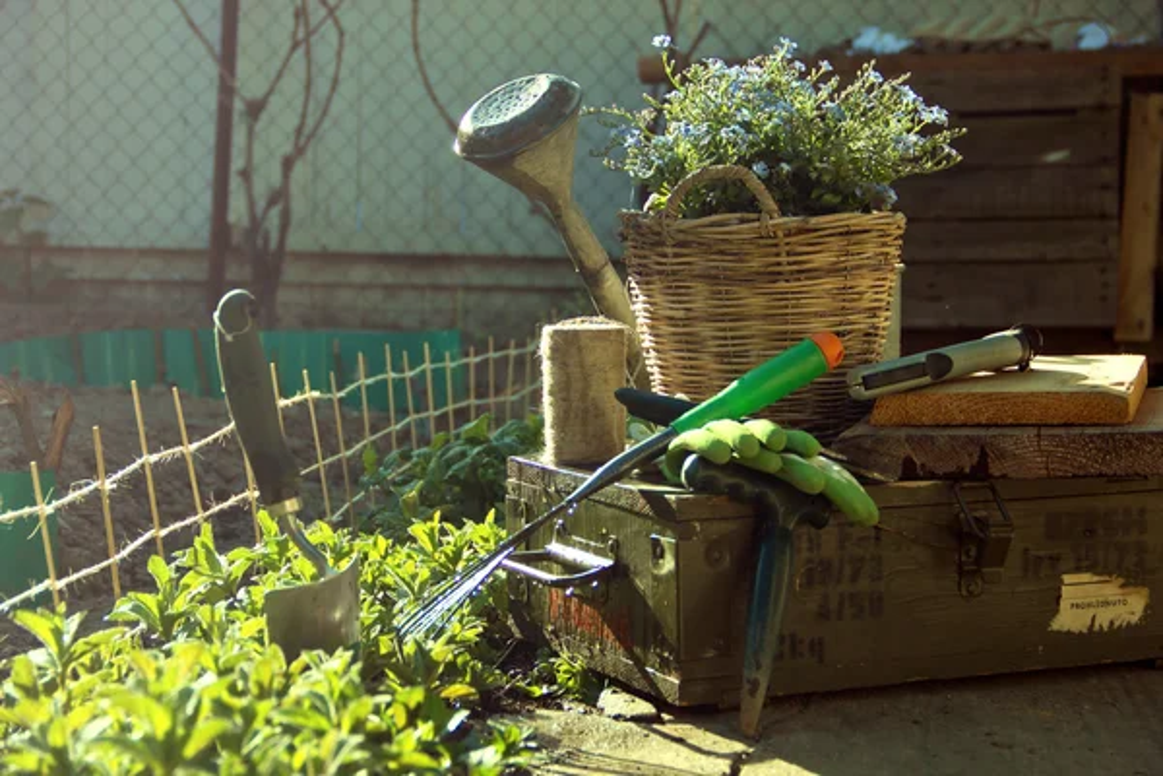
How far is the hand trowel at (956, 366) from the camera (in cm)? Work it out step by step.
Edges: (849, 391), (1041, 342)
Real span ≈ 37.1 cm
Span in pixels = √((1041 − 849)² + (391 − 342)²) = 198 px
Focal length ≈ 1370 px
Distance = focal length × real span / span in pixels = 1370 × 37.1 / 198 = 256.7 cm
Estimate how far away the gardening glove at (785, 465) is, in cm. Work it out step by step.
Edges: (661, 460), (878, 508)
Real span ≈ 36.3 cm
Span in pixels = √((878 − 661)² + (508 − 460)²) = 222 px
Distance = focal length × real span / span in pixels = 1370 × 36.3 / 222 = 224.0 cm
